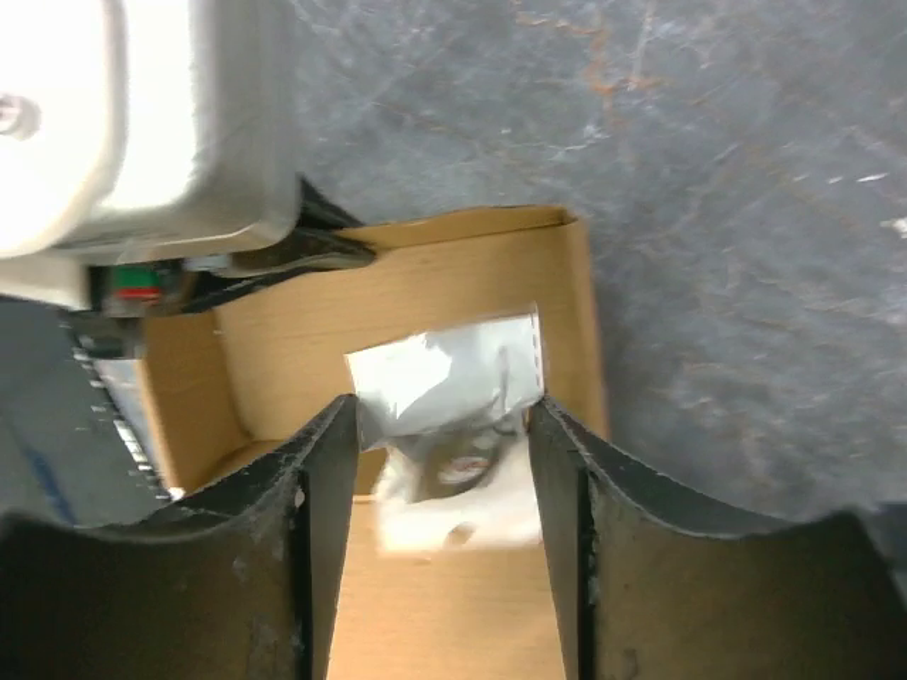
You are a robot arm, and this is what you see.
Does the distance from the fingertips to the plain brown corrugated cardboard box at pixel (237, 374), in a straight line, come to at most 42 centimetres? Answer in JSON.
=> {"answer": true}
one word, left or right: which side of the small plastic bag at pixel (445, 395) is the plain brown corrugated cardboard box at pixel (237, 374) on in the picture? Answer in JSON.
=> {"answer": "left"}
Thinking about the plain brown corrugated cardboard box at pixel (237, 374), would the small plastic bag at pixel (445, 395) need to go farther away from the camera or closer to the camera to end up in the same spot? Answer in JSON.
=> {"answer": "farther"}
